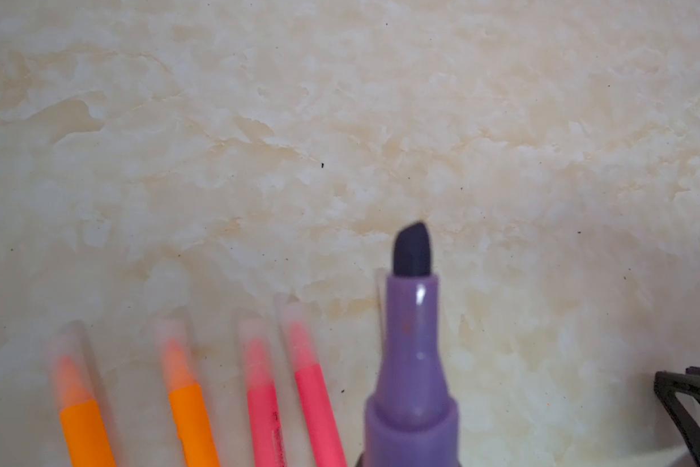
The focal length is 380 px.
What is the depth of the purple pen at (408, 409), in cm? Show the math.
True size ≈ 1.5 cm
Edges: (365, 409), (457, 409)
Size in the image = 457 - 365 = 92 px
Distance from the camera = focal length · true size / size in the image = 380 · 1.5 / 92 = 6.2 cm
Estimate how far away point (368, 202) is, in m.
0.27
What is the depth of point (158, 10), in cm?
28.8
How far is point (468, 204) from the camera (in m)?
0.28
